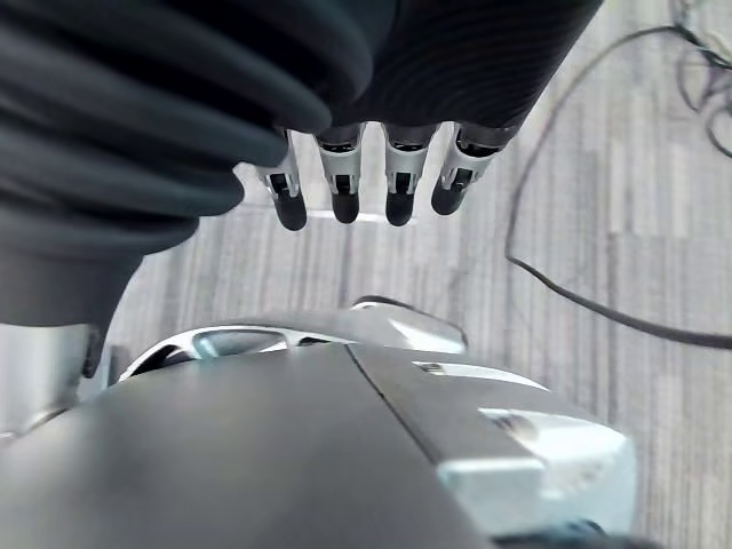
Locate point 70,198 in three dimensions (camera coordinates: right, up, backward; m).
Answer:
(-0.058, 0.018, -0.070)

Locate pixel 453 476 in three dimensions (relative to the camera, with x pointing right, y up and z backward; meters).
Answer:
(0.025, -0.049, -0.088)

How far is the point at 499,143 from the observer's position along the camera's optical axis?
0.101 m

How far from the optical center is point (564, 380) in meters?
0.502

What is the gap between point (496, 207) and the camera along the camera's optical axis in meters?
0.564

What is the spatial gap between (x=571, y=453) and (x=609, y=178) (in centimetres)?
53.0

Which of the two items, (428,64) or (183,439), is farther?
(183,439)

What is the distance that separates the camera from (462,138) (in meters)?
0.115

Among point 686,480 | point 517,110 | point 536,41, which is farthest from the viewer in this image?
point 686,480

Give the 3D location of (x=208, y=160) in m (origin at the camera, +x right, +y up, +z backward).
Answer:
(-0.031, 0.026, -0.073)

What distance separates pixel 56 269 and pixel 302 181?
1.778ft

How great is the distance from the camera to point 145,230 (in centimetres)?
8.4

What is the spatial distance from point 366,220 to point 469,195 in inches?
6.85

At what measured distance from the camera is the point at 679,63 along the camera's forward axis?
57.9cm

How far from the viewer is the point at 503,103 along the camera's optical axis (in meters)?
0.082

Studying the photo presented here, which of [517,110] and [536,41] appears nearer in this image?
[536,41]

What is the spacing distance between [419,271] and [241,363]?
1.477 feet

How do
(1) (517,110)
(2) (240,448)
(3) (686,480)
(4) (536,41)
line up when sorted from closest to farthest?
(4) (536,41) → (1) (517,110) → (2) (240,448) → (3) (686,480)

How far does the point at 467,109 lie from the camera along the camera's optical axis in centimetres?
8.3

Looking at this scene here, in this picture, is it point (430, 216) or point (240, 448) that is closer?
point (240, 448)

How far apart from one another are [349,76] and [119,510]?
0.098 metres

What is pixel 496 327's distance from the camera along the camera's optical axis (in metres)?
0.526

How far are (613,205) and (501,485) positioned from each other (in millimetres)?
607
